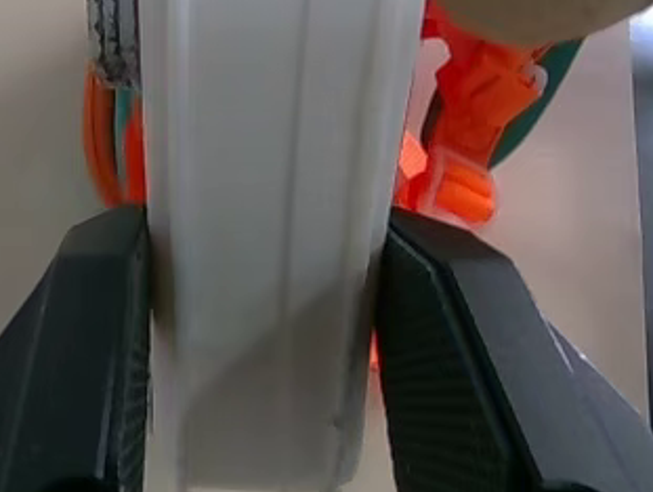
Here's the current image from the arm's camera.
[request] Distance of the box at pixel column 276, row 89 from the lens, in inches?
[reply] Approx. 3.1 in
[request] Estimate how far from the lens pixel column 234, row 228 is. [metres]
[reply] Approx. 0.083 m
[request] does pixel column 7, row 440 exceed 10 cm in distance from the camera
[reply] No
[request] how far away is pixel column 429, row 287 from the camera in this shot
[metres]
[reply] Approx. 0.076 m
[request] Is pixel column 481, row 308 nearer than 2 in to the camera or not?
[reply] No
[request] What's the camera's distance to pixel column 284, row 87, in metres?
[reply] Approx. 0.077 m
